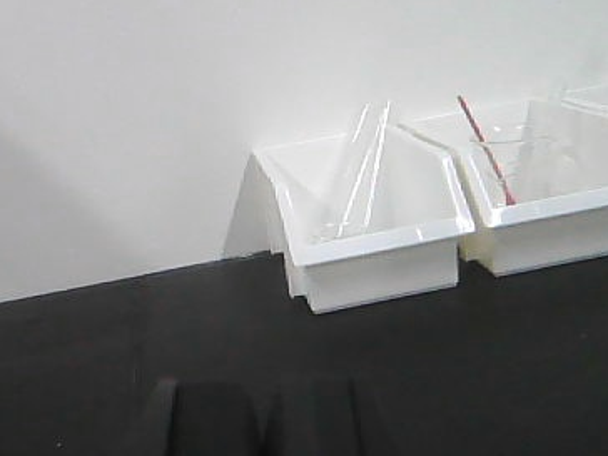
Query: farther from camera: point [87, 445] or point [152, 151]? Answer in a sentence.
Result: In terms of distance to the camera, between point [87, 445] and point [152, 151] the larger belongs to point [152, 151].
Query: I want the one farther from the camera, point [418, 421] or point [164, 258]. Answer in a sentence.
Result: Of the pair point [418, 421] and point [164, 258], the one farther out is point [164, 258].
Query: Depth estimate for point [191, 147], please. (Unit: cm) Answer in a sentence.
Result: Seen from the camera, point [191, 147] lies at a depth of 85.1 centimeters.
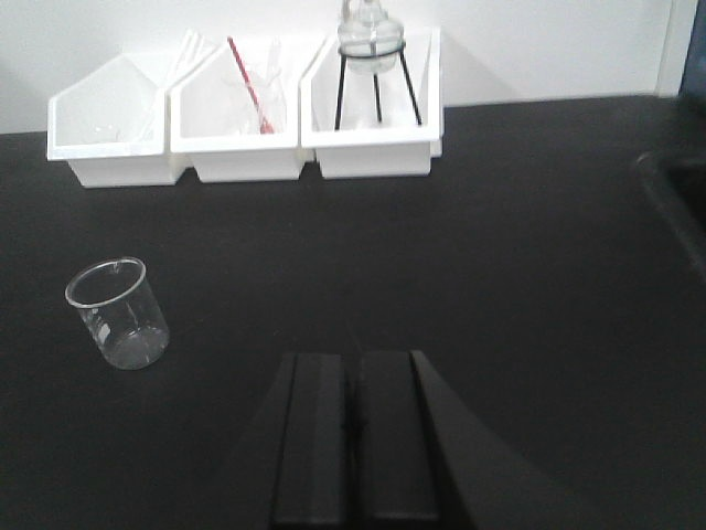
Query: farther from camera: point [468, 216] or point [674, 52]? Answer in a sentence.
Result: In terms of distance to the camera, between point [468, 216] and point [674, 52] the larger belongs to point [674, 52].
Query: I want the one farther from the camera, point [322, 364] or point [370, 223]. Answer in a sentence.
Result: Of the pair point [322, 364] and point [370, 223], the one farther out is point [370, 223].
Query: Depth estimate for point [110, 151], please. (Unit: cm) Answer in a sentence.
Result: Seen from the camera, point [110, 151] lies at a depth of 65.7 centimeters.
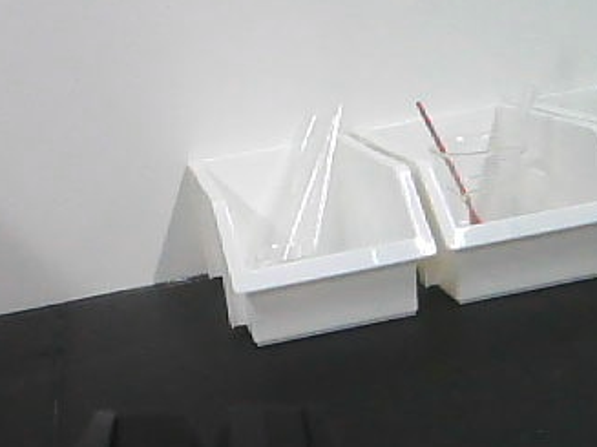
Query: farther from camera: point [428, 294] or point [240, 139]? Answer in a sentence.
Result: In terms of distance to the camera, between point [428, 294] and point [240, 139] the larger belongs to point [240, 139].
Query: I want the one farther from the camera, point [150, 345] or point [333, 429]. Answer in a sentence.
Result: Of the pair point [150, 345] and point [333, 429], the one farther out is point [150, 345].
Query: Depth estimate for point [298, 72], please. (Unit: cm) Answer in a sentence.
Result: Seen from the camera, point [298, 72] lies at a depth of 85.0 centimeters.
